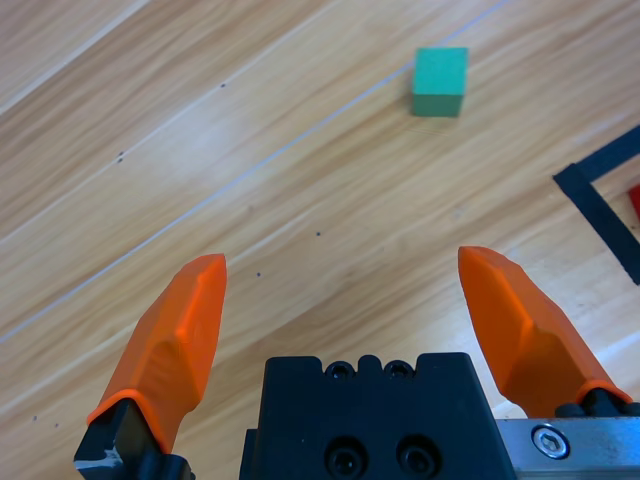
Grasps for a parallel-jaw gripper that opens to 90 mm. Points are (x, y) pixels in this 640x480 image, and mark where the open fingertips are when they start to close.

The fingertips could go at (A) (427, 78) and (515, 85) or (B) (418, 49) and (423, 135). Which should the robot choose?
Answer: B

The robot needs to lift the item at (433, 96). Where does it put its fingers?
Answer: [[401, 91], [475, 89]]

